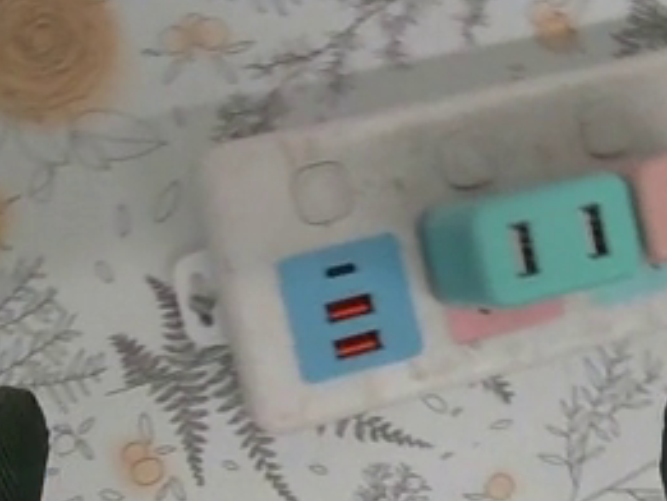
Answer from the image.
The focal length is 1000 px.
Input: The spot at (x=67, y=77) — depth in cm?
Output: 28.3
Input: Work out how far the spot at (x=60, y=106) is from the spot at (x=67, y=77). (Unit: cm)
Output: 0.8
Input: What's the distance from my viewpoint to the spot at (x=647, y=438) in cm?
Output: 31.5
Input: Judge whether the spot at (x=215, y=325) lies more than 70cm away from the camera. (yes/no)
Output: No
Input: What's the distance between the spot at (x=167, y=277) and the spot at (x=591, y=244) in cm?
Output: 12.0
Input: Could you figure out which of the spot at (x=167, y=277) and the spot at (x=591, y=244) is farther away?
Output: spot at (x=167, y=277)
